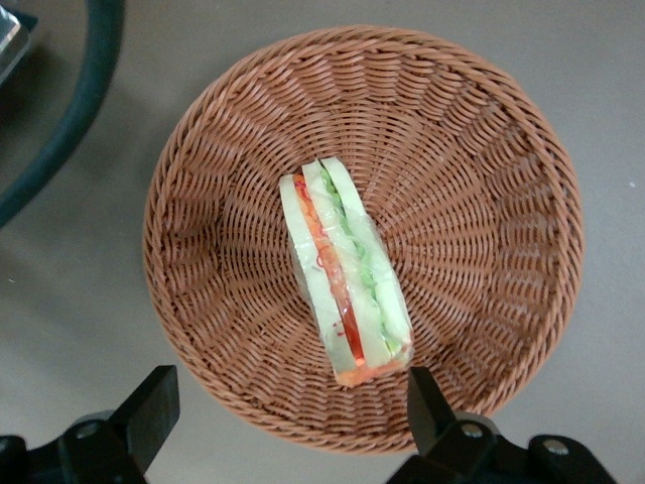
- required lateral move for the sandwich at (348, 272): Right
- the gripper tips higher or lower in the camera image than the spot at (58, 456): Higher
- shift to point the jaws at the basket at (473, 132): 115 millimeters to the right, then 112 millimeters up
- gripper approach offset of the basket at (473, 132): 124 millimeters
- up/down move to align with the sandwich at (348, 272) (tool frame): 28 millimeters up
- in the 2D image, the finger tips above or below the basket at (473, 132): Below
